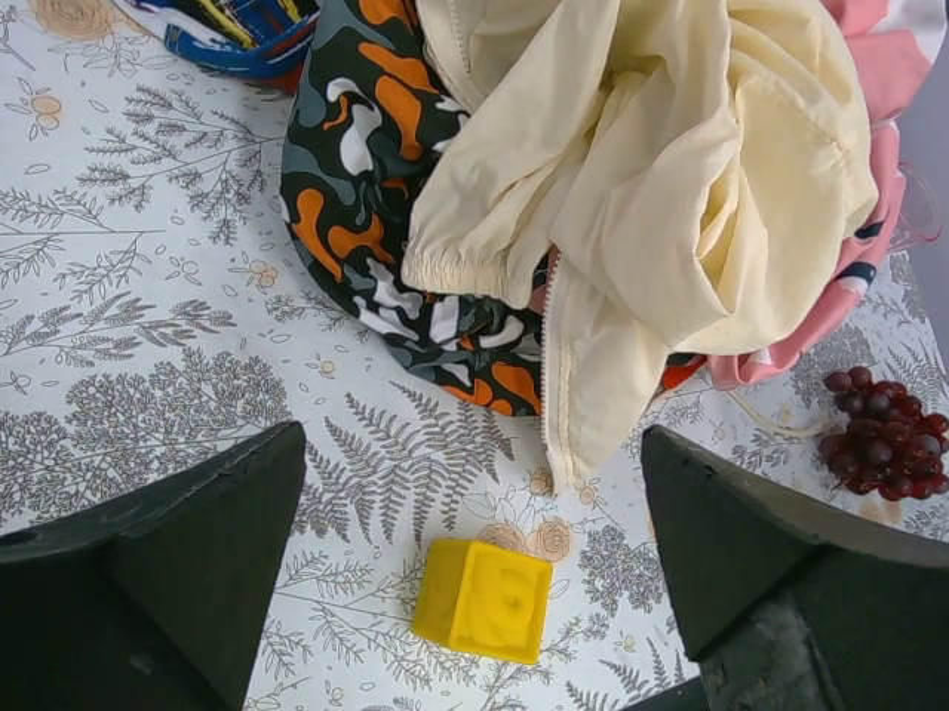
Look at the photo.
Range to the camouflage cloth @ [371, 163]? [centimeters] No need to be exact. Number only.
31
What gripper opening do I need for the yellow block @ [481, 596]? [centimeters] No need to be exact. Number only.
7
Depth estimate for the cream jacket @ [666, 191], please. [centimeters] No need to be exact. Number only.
22
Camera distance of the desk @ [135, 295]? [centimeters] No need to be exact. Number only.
31
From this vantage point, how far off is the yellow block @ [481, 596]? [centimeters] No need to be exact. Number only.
30
